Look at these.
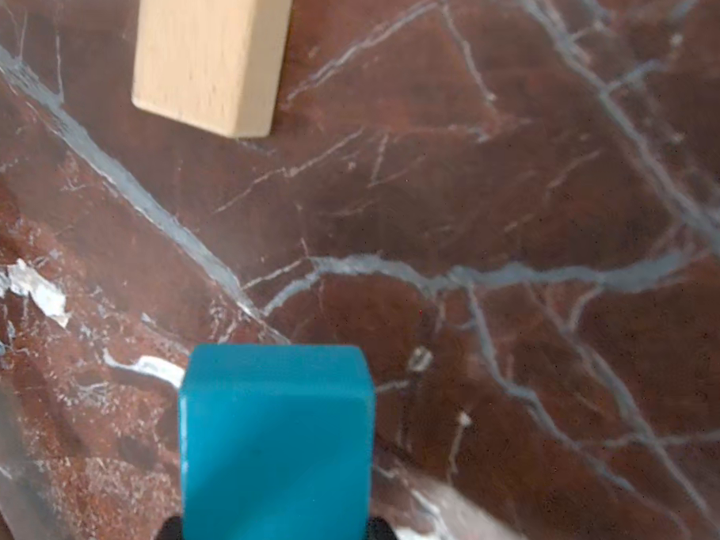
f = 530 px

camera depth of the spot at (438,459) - 4.5 in
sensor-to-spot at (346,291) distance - 4.5 in
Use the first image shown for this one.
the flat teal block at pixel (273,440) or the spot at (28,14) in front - The flat teal block at pixel (273,440)
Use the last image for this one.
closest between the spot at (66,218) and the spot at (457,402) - The spot at (457,402)
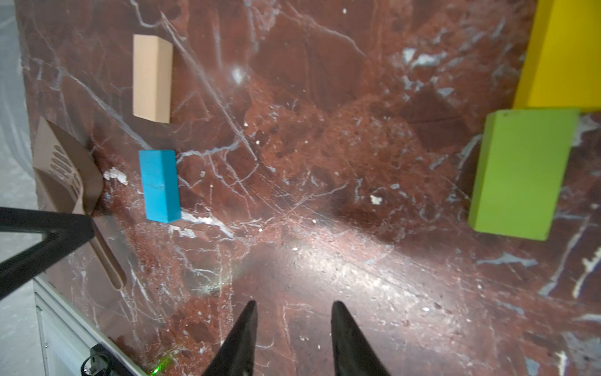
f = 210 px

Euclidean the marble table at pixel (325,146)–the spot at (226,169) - 3.2 in
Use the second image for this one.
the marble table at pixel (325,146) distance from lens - 5.3 in
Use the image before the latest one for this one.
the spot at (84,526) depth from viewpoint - 6.8 in
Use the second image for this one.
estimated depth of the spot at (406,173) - 4.6 in
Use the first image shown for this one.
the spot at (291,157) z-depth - 4.4 in
